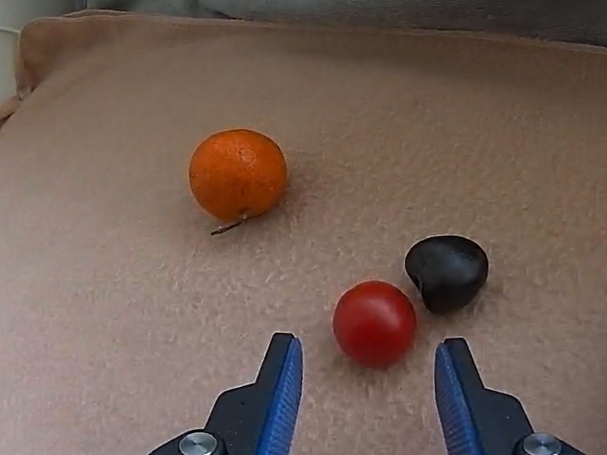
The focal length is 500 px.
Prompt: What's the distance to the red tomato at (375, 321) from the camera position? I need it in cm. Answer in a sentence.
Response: In camera coordinates, the red tomato at (375, 321) has a depth of 13.9 centimeters.

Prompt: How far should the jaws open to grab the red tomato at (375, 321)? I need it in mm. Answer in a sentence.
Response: The red tomato at (375, 321) measures 24 millimeters across.

